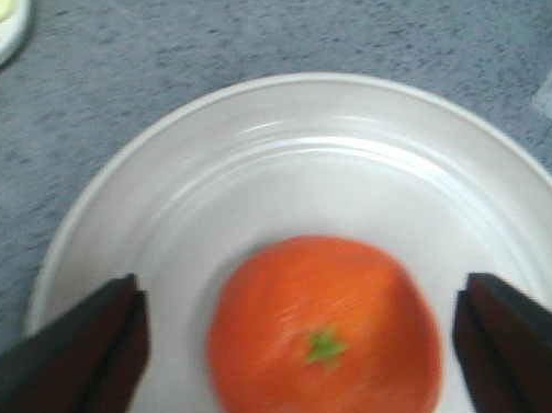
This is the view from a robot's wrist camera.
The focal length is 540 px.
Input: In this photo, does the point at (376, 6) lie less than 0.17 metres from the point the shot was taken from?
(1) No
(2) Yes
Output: (1) No
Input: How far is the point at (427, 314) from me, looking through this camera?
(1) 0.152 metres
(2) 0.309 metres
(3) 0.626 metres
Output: (1) 0.152 metres
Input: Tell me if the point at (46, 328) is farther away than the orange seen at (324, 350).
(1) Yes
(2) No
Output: (2) No
